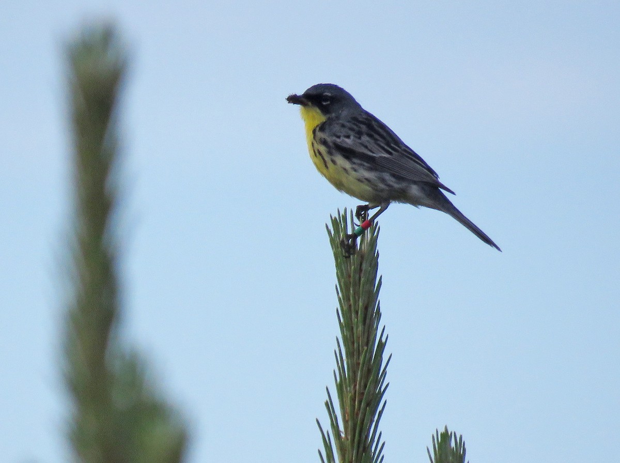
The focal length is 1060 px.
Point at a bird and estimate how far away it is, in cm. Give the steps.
Position in the image: (368, 158)
Edges: (290, 95), (500, 249)
Size in pixels = sqrt((500 - 290)^2 + (249 - 95)^2) = 260 px
Real size: about 13.5 cm
Distance from the camera = focal length * real size / size in pixels = 1060 * 13.5 / 260 = 55.0 cm
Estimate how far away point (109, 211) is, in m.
0.240
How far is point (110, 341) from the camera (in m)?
0.241
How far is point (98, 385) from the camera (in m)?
0.241
